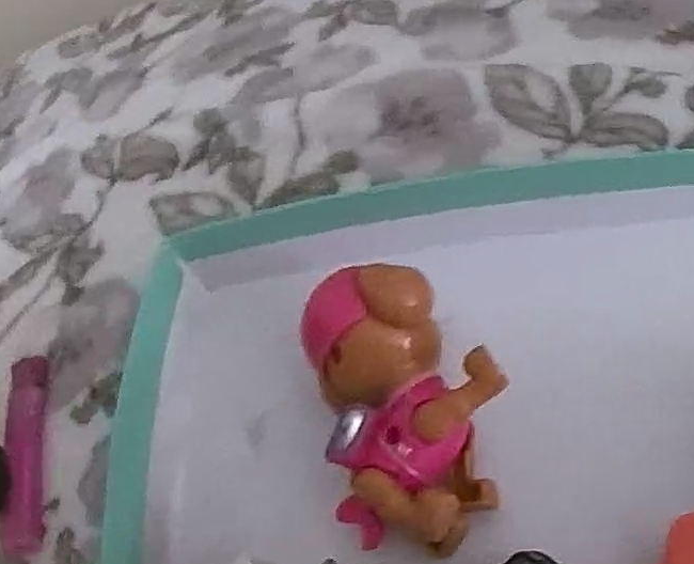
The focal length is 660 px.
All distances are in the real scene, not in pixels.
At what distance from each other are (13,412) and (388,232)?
0.550 ft

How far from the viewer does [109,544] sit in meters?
0.169

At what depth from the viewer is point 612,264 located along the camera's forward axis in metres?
0.197

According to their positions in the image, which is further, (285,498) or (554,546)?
(285,498)

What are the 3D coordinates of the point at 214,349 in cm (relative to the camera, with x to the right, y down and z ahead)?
(-4.7, 2.2, 22.9)

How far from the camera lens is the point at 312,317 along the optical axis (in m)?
0.178

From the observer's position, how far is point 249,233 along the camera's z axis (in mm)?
224

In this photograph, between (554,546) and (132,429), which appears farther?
(132,429)

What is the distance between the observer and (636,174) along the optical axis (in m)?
0.190

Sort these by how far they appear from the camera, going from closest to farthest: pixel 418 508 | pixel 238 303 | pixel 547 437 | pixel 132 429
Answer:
pixel 418 508 → pixel 547 437 → pixel 132 429 → pixel 238 303

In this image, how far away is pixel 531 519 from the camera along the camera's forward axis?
0.160 meters

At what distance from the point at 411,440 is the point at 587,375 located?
2.31 inches

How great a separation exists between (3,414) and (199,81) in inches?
7.60

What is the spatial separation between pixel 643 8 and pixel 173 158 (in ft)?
0.764

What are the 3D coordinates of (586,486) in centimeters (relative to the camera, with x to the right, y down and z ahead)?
(6.3, 5.4, 16.0)

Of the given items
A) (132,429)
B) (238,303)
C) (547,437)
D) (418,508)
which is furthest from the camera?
(238,303)

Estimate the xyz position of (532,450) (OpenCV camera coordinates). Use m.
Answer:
(0.050, 0.046, 0.171)

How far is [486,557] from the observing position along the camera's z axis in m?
0.158

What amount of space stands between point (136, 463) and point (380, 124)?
160 millimetres

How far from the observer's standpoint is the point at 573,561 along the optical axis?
0.150m

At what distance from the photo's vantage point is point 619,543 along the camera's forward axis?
5.83 inches

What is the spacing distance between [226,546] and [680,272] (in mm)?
165
